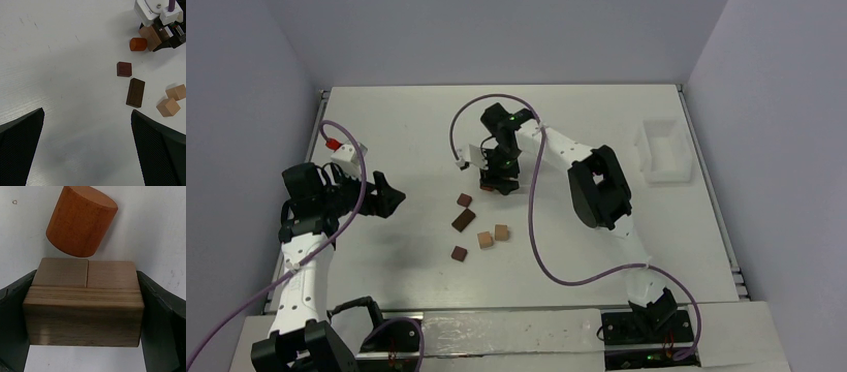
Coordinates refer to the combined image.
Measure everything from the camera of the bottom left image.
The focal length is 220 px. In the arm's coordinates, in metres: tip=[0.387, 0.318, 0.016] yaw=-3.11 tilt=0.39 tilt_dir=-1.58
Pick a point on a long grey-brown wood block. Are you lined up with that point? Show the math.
Long grey-brown wood block: at (83, 316)
Going straight down, the gripper lands at: (87, 274)
Offset right in the image ~ -0.001 m
Offset up in the image ~ 0.006 m, after correcting for the viewing angle (in raw pixels, the point is below the landing spot)
Image right, in the arm's axes = (cos(yaw), sin(yaw)) = (cos(-3.11), sin(-3.11)) = (-1.000, -0.032)
Image up, in the arm's axes = (-sin(yaw), cos(yaw)) = (0.032, -1.000)
Move = offset right * image right + offset up * image up = -0.001 * (-1.000, -0.032) + 0.006 * (0.032, -1.000) = (0.001, -0.006) m
New position = tip + move = (0.387, 0.318) + (0.001, -0.006) = (0.388, 0.312) m
Length of the move = sqrt(0.001**2 + (-0.006)**2) = 0.006 m
Lined up (within 0.02 m)? 0.006 < 0.02, so yes
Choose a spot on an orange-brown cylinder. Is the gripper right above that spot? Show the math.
Orange-brown cylinder: at (81, 219)
Going straight down, the gripper lands at: (87, 274)
Offset right in the image ~ -0.001 m
Offset up in the image ~ 0.050 m
Image right, in the arm's axes = (cos(yaw), sin(yaw)) = (cos(-3.11), sin(-3.11)) = (-1.000, -0.032)
Image up, in the arm's axes = (-sin(yaw), cos(yaw)) = (0.032, -1.000)
Move = offset right * image right + offset up * image up = -0.001 * (-1.000, -0.032) + 0.050 * (0.032, -1.000) = (0.003, -0.050) m
New position = tip + move = (0.387, 0.318) + (0.003, -0.050) = (0.390, 0.268) m
Length of the move = sqrt(0.003**2 + (-0.050)**2) = 0.050 m
Lined up (within 0.02 m)? 0.050 >= 0.02, so no
